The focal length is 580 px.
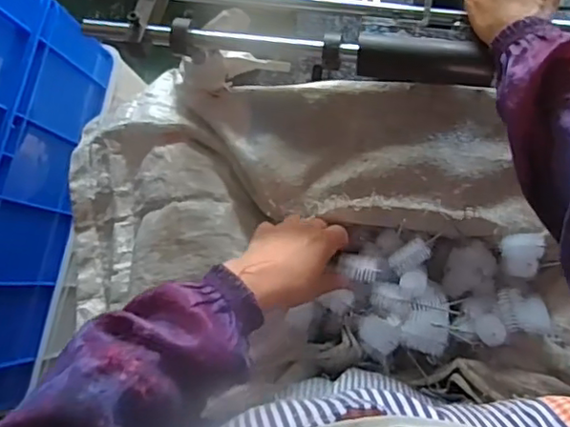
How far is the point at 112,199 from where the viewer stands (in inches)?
26.23

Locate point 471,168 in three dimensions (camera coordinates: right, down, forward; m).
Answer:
(0.193, -0.047, 0.569)

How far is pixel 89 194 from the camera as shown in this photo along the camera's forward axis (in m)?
0.67

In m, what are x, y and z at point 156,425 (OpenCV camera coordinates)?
(-0.077, 0.132, 0.428)

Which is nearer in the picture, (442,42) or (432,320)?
(442,42)

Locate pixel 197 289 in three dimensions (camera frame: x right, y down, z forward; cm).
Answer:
(-6.0, 5.1, 46.8)

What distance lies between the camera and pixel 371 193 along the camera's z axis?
0.59 metres

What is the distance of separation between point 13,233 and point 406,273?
0.62m

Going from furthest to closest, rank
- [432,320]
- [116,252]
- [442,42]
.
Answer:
[116,252] → [432,320] → [442,42]

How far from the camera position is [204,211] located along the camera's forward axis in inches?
24.11

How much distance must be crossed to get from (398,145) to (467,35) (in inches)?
5.92

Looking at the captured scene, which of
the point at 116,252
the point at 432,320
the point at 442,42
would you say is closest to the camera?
the point at 442,42

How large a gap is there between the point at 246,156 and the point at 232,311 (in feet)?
0.68

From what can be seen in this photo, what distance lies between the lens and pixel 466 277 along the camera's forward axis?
1.974 feet

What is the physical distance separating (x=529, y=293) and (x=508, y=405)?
29.6cm

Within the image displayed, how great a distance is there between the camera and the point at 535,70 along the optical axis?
39.1cm

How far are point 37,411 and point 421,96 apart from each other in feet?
1.34

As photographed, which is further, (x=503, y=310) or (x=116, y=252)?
(x=116, y=252)

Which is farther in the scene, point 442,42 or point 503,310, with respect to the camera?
point 503,310

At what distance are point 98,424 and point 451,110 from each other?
405 millimetres

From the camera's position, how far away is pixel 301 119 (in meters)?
0.60

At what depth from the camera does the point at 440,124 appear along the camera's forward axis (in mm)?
586

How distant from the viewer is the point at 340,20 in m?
0.63
